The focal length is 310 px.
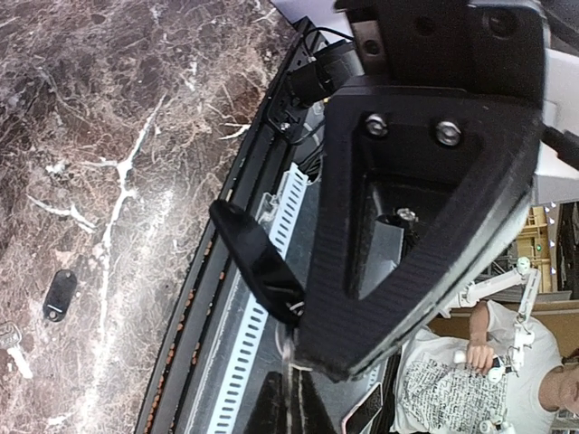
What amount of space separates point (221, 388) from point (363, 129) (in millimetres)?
338

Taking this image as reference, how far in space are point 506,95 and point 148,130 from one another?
1.030ft

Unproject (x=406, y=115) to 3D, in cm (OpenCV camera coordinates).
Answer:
(3.3, -2.7, 7.5)

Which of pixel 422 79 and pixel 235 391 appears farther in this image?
pixel 235 391

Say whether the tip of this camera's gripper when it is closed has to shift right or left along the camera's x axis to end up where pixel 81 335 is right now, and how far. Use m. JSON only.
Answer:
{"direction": "left", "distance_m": 0.182}

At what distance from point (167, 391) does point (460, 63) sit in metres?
0.35

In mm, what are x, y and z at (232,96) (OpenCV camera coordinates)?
(-66, -161, 386)

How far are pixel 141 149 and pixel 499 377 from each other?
96.0cm

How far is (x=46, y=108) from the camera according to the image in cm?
21.7

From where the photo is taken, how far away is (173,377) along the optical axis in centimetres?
28.4

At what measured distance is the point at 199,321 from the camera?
0.32 meters

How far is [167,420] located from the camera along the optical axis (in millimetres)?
267

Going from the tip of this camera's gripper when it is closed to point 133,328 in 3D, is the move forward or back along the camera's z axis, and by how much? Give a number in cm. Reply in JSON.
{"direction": "forward", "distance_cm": 17.1}

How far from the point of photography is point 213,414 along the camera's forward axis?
308 mm

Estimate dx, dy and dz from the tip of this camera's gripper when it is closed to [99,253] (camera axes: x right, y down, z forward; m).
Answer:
(-0.169, -0.022, 0.157)

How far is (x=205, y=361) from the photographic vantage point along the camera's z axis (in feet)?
1.03

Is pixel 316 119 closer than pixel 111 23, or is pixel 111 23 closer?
pixel 111 23

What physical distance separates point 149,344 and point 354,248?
272 millimetres

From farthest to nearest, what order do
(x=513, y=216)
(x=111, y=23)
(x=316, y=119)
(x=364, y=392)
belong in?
1. (x=364, y=392)
2. (x=316, y=119)
3. (x=111, y=23)
4. (x=513, y=216)

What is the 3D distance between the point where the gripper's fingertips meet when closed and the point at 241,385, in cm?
29.7

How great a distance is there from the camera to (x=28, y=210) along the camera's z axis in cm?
20.3

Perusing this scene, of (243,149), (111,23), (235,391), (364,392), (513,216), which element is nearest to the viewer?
(513,216)

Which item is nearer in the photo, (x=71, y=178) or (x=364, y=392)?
(x=71, y=178)

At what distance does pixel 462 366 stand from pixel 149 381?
855 millimetres

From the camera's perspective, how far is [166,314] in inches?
11.44

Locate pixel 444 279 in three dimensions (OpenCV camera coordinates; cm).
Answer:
(3.4, 1.3, 5.8)

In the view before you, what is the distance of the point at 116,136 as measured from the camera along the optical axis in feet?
0.89
